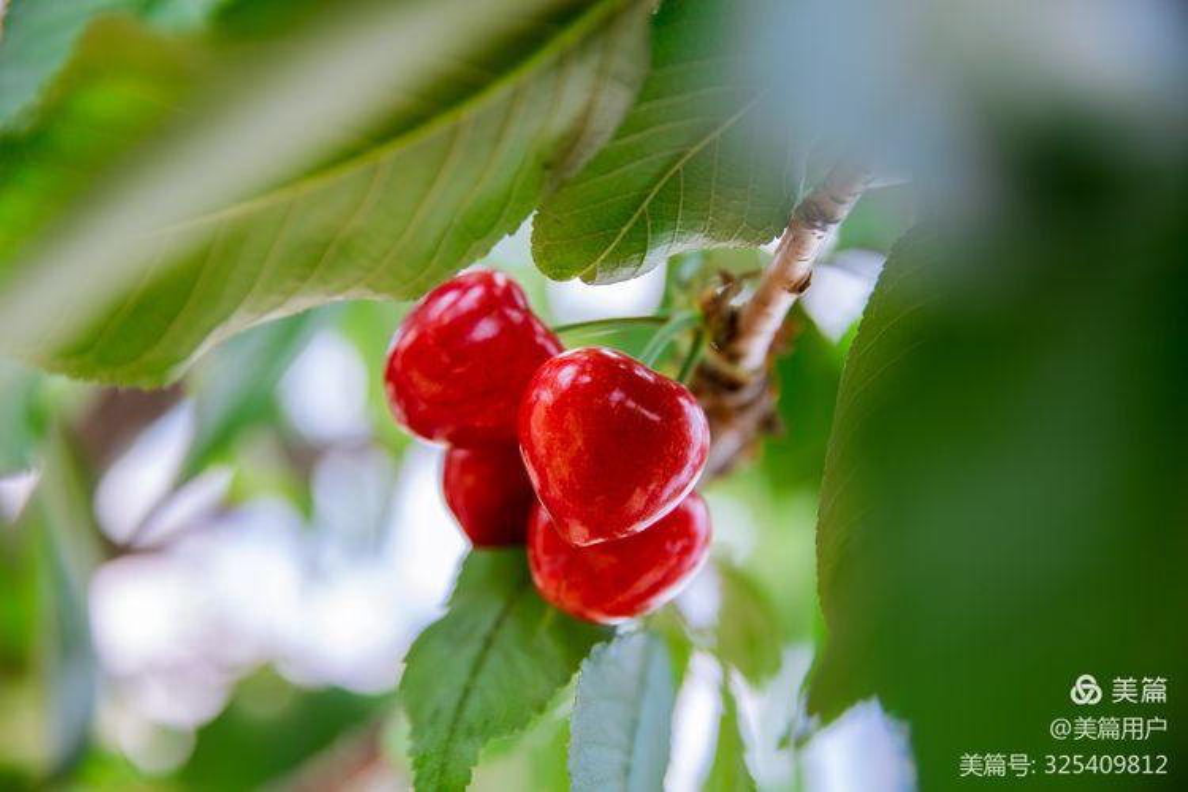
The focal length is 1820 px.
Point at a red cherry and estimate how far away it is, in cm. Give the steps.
Location: (609, 444)
Endpoints: (559, 355), (653, 521)
Span in pixels = √((653 - 559)² + (521 - 355)²) = 191 px
Physical span ≈ 2.3 cm
Distance = focal length × physical span / span in pixels = 1820 × 2.3 / 191 = 21.9 cm
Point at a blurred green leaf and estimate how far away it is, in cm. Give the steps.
Location: (68, 599)
Endpoints: (62, 434), (72, 767)
Span in pixels = √((72 - 62)² + (767 - 434)²) = 333 px
Physical span ≈ 6.9 cm
Distance = focal length × physical span / span in pixels = 1820 × 6.9 / 333 = 37.7 cm
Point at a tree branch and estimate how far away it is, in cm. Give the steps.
Location: (762, 322)
Endpoints: (705, 474), (841, 163)
Span in pixels = √((841 - 705)² + (474 - 163)²) = 339 px
Physical span ≈ 4.9 cm
Distance = focal length × physical span / span in pixels = 1820 × 4.9 / 339 = 26.3 cm
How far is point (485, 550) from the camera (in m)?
0.25
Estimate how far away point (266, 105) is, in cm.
15.8
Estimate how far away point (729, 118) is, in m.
0.20
